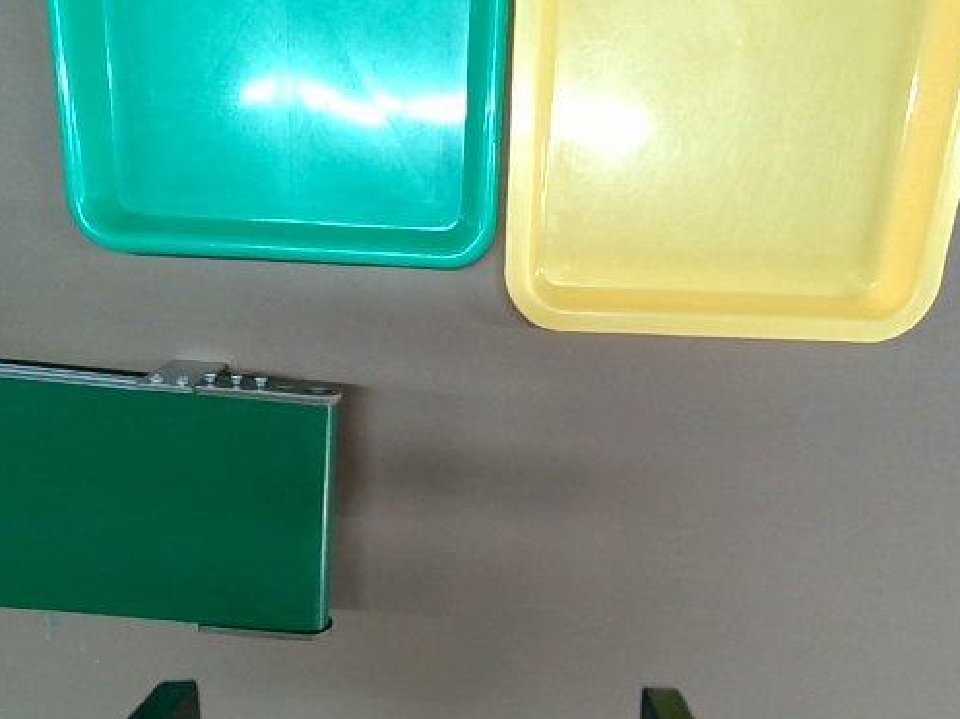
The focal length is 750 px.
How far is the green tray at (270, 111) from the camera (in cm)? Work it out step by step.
Physical size: about 25.1 cm
Opposite edges: (61, 116), (501, 116)
Size in the image = 501 - 61 = 440 px
Depth = focal length * physical size / size in the image = 750 * 25.1 / 440 = 42.8 cm
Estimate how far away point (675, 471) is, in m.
0.517
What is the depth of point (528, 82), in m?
0.417
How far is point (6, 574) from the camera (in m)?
0.459
